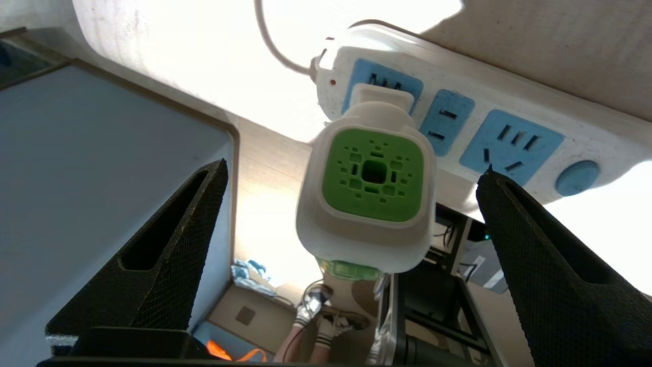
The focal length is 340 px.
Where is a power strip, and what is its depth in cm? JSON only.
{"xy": [496, 120], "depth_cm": 15.7}
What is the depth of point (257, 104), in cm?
24.4
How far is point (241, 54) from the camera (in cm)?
22.1
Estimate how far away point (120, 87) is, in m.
1.364
